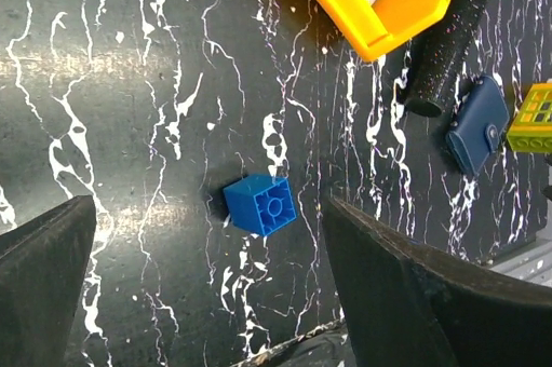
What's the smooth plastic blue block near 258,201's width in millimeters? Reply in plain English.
Best guess: 47 millimeters.
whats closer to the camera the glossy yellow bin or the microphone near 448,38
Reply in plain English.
The glossy yellow bin is in front.
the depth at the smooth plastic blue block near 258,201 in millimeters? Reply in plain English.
I'd say 304 millimeters.
